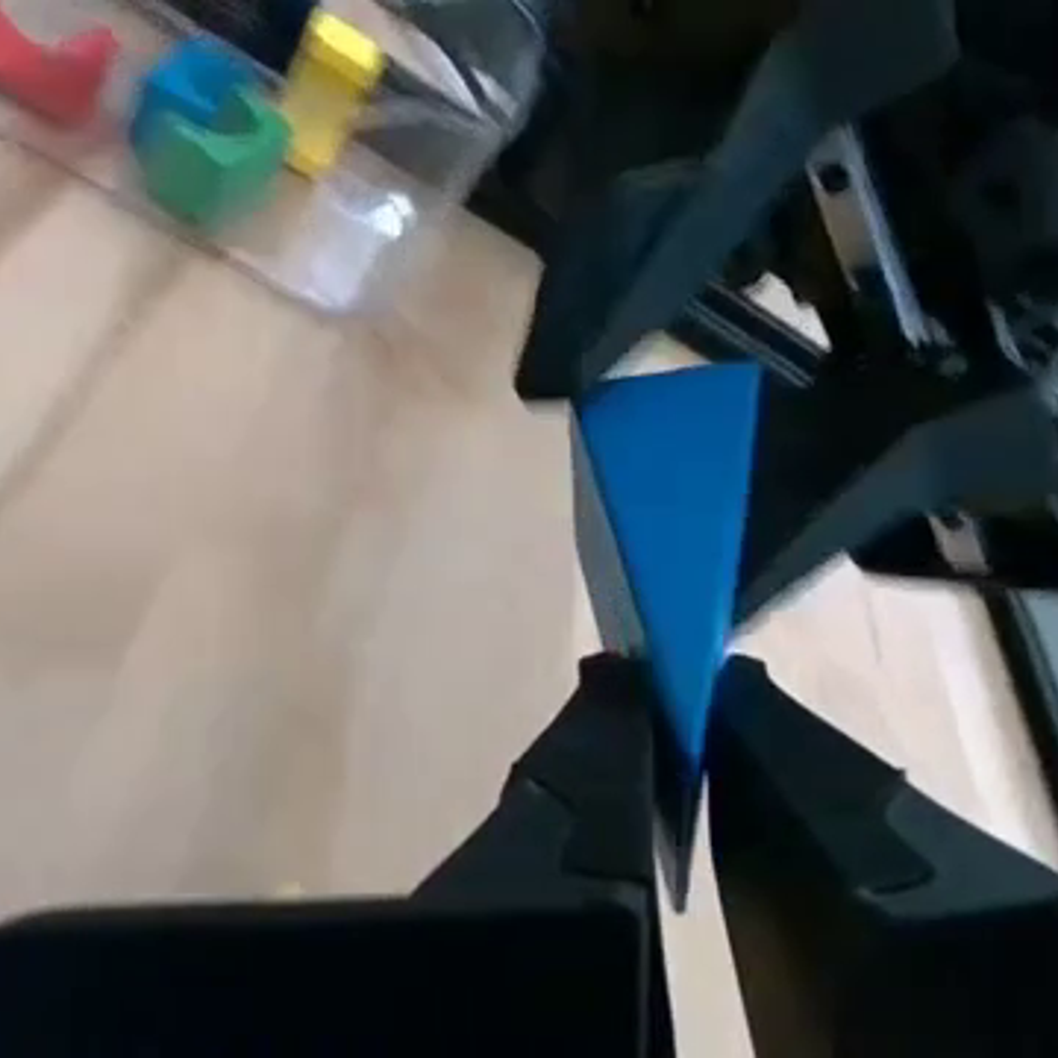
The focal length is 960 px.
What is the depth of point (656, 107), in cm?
15.1
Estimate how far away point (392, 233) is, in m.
0.473
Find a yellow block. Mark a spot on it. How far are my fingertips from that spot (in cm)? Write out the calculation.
Where the fingertips would meet: at (683, 695), depth ~ 10.9 cm
Yellow block: at (336, 63), depth ~ 41.0 cm
Forward = object depth - fingertip depth = 41.0 - 10.9 = 30.1 cm
Right of the fingertips ~ -12.0 cm
Down from the fingertips ~ -22.1 cm
Distance = sqrt(forward**2 + right**2 + down**2) = sqrt(30.1**2 + (-12.0)**2 + (-22.1)**2) = 39.2 cm
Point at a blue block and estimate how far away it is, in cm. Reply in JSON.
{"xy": [662, 424], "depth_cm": 11.9}
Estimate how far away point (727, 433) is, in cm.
11.8
